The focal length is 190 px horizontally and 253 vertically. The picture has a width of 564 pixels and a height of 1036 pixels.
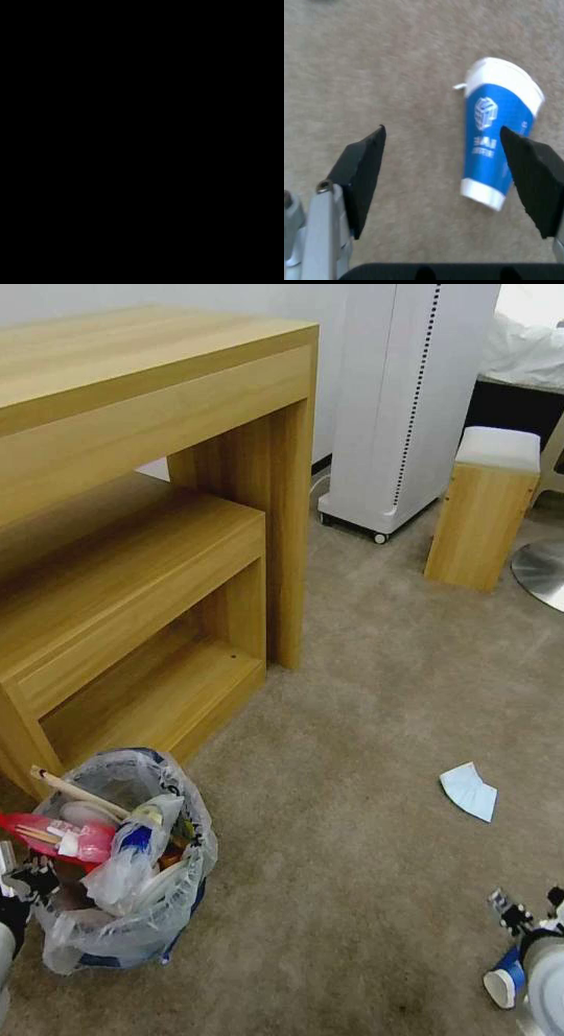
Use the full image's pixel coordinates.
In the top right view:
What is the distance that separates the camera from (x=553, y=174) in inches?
3.27

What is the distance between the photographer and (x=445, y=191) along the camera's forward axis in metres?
0.253

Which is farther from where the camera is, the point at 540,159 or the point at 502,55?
the point at 502,55

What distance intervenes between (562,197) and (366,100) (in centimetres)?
26.7

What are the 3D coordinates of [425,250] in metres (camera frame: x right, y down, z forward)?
(0.002, 0.108, 0.246)

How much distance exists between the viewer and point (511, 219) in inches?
9.36

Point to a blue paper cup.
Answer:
(497, 128)

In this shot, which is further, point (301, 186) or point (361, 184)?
point (301, 186)

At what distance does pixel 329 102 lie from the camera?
30.0cm

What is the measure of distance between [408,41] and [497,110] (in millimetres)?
162

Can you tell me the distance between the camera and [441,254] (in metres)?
0.242

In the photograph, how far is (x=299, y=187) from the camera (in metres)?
0.290

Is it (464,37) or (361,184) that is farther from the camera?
(464,37)

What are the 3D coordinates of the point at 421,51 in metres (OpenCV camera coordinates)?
(-0.003, -0.099, 0.282)

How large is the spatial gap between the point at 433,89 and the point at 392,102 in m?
0.062

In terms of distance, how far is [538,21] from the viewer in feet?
0.822

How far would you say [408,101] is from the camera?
28.0 cm

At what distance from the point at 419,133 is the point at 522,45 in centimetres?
16.6
